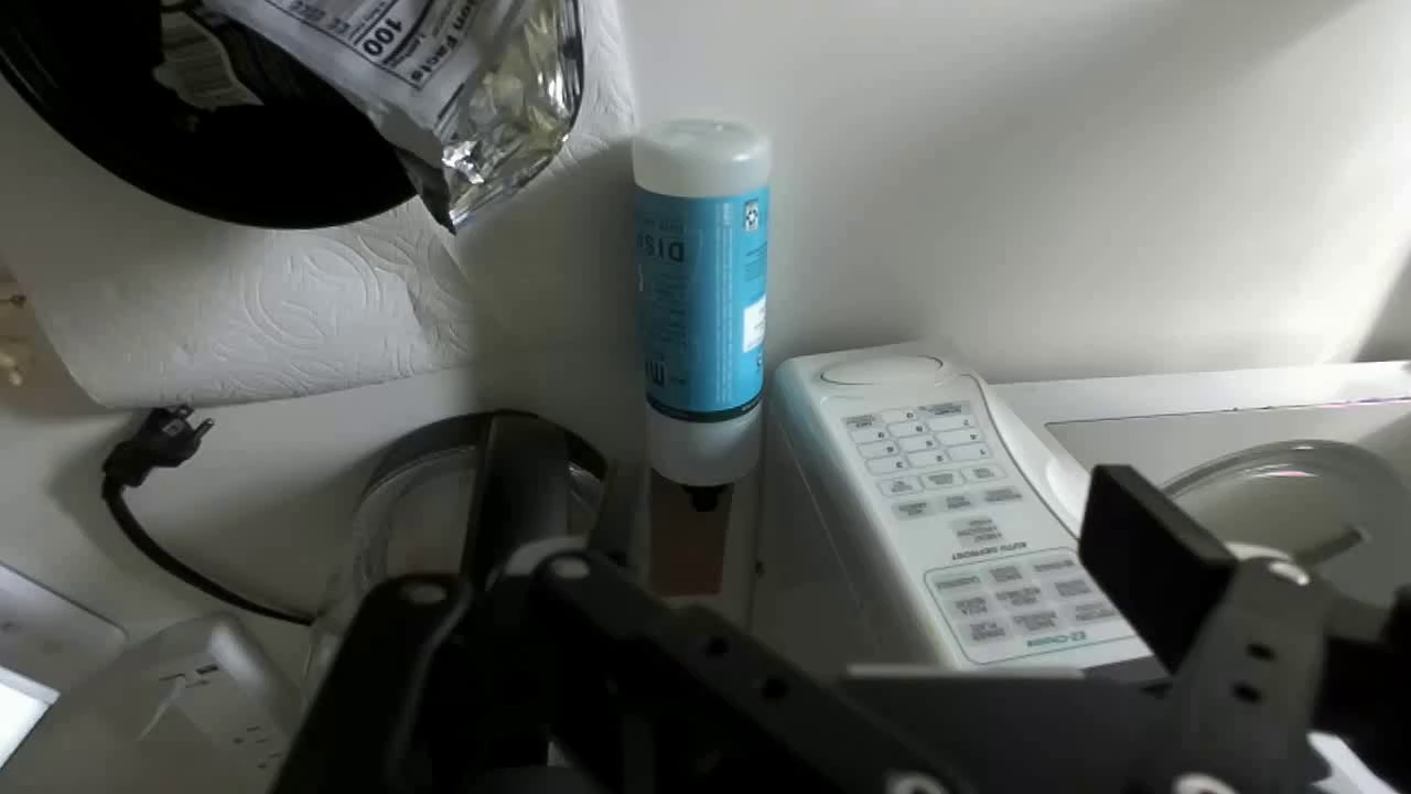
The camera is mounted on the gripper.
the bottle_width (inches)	2.4
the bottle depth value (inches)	13.4
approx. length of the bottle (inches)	7.8
